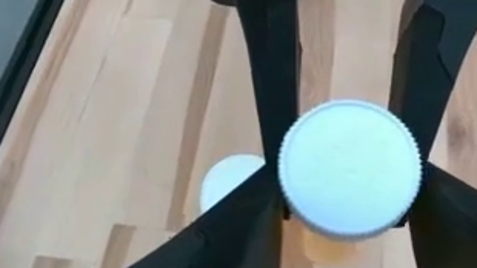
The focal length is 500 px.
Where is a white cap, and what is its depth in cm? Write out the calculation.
Position in the image: (350, 165)
Edges: (299, 118), (399, 219)
Apparent span = sqrt((399 - 299)^2 + (219 - 118)^2) = 142 px
Actual span: about 2.6 cm
Distance = focal length * actual span / apparent span = 500 * 2.6 / 142 = 9.2 cm
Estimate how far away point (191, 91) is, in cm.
37.9
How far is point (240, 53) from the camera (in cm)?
39.6
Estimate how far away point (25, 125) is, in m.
0.36
